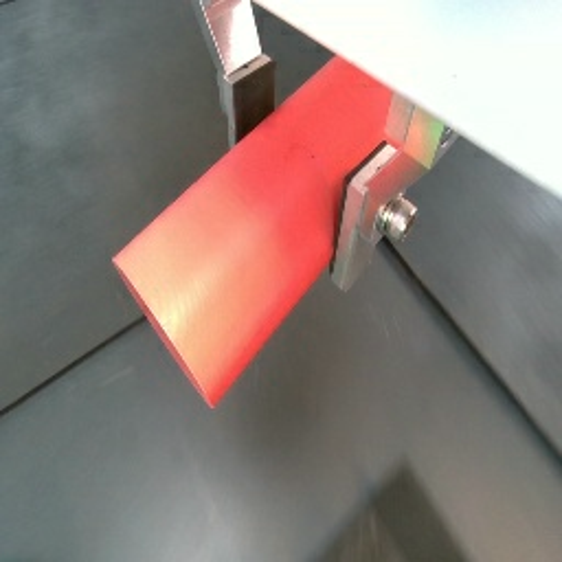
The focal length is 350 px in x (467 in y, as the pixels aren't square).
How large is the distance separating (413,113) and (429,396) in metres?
0.248

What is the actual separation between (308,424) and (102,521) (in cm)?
16.9

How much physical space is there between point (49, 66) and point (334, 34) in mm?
280

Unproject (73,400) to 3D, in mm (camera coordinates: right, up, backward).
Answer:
(-174, -76, -295)

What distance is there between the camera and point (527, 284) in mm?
294

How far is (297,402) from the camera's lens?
299 millimetres

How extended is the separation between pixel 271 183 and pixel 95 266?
0.232 meters

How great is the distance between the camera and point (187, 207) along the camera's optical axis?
12.6cm

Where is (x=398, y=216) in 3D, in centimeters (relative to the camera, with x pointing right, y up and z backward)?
(4.1, 1.7, -11.3)

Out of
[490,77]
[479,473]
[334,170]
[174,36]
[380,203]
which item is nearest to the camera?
[490,77]

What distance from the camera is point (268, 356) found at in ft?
1.037

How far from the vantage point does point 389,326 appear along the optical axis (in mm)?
333

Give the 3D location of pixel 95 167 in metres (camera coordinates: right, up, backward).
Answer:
(-0.151, 0.073, -0.289)

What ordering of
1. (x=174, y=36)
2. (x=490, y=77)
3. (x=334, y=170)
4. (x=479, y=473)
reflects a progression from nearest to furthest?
(x=490, y=77), (x=334, y=170), (x=479, y=473), (x=174, y=36)

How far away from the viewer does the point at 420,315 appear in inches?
13.32

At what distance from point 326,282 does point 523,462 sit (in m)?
0.202

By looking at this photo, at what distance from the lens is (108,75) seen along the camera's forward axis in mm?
283

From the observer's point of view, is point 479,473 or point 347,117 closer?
point 347,117

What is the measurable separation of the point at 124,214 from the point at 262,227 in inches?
8.83

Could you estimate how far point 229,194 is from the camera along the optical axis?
126mm

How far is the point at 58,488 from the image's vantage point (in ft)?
0.874

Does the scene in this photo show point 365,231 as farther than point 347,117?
No

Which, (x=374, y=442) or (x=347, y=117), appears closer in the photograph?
(x=347, y=117)
